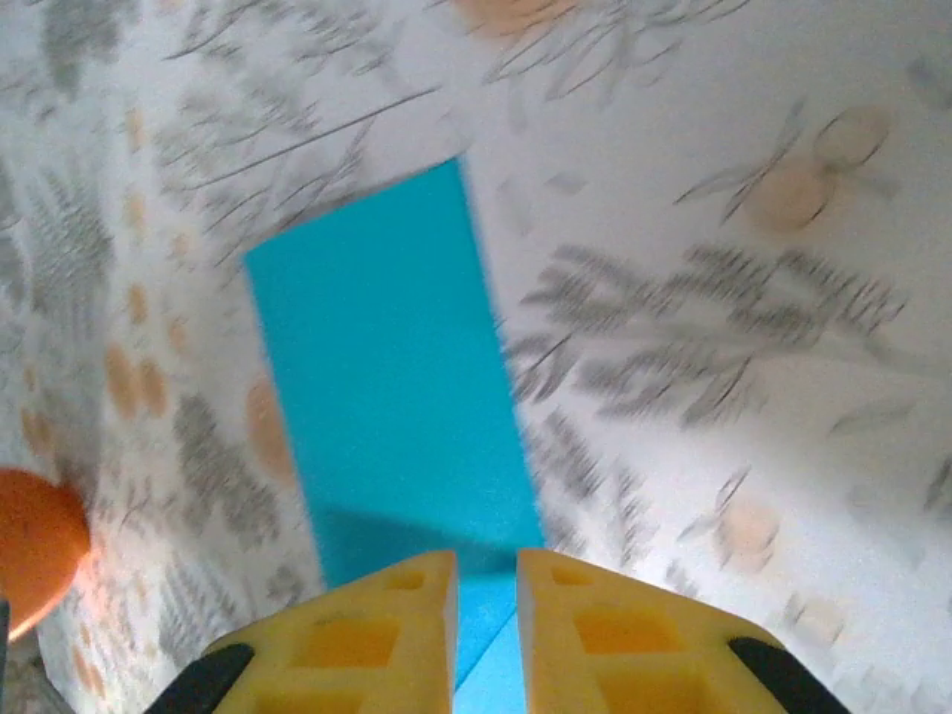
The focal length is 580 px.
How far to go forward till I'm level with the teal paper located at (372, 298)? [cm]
8.3 centimetres
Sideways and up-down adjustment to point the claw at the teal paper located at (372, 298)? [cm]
3.0 centimetres left / 1.8 centimetres up
